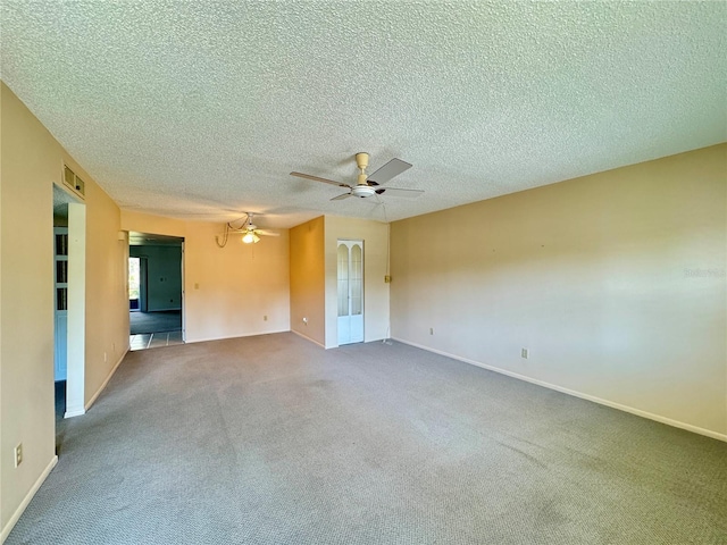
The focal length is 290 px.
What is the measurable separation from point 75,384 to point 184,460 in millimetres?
1758

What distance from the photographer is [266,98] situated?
6.01 ft

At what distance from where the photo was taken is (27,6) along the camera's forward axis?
1179 mm

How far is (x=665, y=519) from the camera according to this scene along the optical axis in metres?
1.75

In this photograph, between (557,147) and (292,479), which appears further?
(557,147)

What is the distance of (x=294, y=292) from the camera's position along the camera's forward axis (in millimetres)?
7055

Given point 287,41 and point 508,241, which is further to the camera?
point 508,241

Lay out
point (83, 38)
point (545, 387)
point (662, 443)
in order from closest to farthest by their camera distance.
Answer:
point (83, 38)
point (662, 443)
point (545, 387)

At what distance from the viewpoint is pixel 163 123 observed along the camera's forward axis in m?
2.12

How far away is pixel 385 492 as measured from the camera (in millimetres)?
1952

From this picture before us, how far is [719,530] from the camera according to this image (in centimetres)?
167

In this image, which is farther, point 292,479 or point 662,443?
point 662,443

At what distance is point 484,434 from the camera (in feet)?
8.74

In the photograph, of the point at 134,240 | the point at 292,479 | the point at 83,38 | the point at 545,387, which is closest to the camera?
the point at 83,38

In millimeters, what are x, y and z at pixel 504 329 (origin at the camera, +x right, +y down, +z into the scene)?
(2034, 825, 4207)

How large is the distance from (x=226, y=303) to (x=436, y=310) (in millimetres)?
4597

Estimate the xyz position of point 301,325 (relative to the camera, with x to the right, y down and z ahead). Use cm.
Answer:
(-143, 122, 674)

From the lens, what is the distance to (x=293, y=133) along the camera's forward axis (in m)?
2.29

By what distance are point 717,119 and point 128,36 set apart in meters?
3.74

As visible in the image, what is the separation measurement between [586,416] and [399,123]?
3375 millimetres

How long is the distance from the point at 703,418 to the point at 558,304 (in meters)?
1.50

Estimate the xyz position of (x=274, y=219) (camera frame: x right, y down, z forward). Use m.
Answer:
(-1.82, -1.08, 5.98)

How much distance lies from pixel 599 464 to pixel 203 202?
543cm
